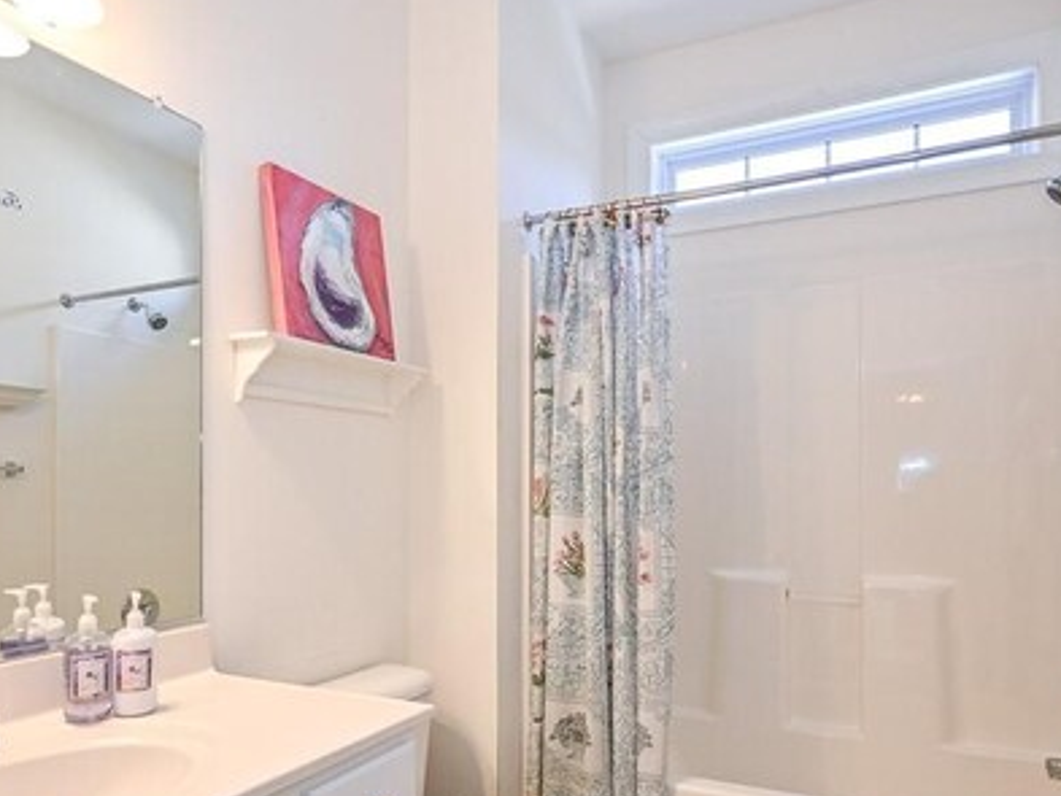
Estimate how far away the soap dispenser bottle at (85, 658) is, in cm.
116.6
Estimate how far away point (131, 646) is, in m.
1.20
